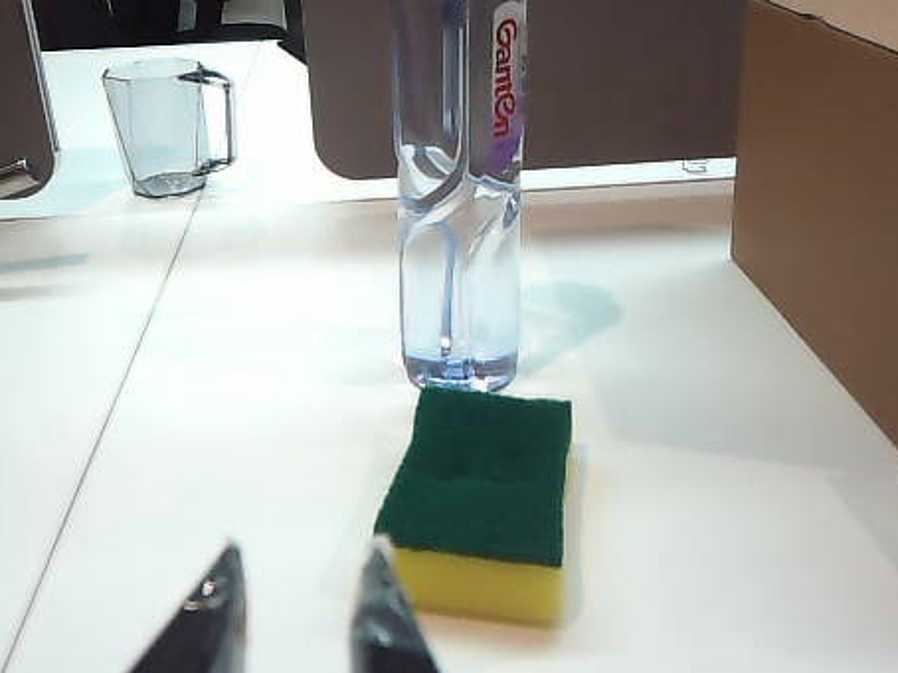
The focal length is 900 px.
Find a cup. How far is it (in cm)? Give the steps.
Position in the image: (161, 127)
Edge pixels: (162, 58), (188, 192)
Span in the image = √((188 - 162)² + (192 - 58)²) = 136 px
Physical span ≈ 11.6 cm
Distance from the camera = focal length × physical span / span in the image = 900 × 11.6 / 136 = 76.8 cm
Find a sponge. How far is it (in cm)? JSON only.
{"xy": [483, 505], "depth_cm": 34.5}
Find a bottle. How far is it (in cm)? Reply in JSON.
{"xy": [457, 151], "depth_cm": 41.2}
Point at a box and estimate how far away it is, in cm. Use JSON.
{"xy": [869, 200], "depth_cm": 41.5}
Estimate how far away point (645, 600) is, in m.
0.33
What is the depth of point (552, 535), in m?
0.33
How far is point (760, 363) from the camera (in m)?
0.48
